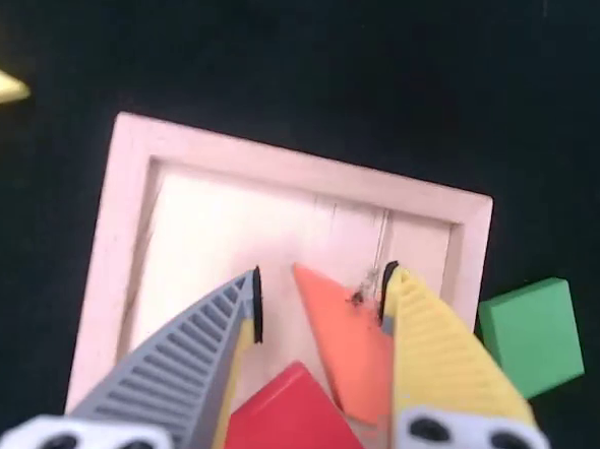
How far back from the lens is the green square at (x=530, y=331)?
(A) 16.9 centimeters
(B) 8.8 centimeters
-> (A) 16.9 centimeters
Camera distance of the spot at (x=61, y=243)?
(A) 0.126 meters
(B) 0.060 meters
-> (A) 0.126 meters
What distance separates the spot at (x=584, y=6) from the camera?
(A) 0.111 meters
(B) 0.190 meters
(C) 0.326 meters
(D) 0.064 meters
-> (B) 0.190 meters
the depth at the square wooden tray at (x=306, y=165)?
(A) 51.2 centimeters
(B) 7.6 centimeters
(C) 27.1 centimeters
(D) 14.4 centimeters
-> (D) 14.4 centimeters
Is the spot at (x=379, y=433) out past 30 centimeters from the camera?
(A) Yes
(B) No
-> (B) No
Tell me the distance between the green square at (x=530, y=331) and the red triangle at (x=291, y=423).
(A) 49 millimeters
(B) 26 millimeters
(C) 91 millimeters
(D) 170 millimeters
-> (C) 91 millimeters
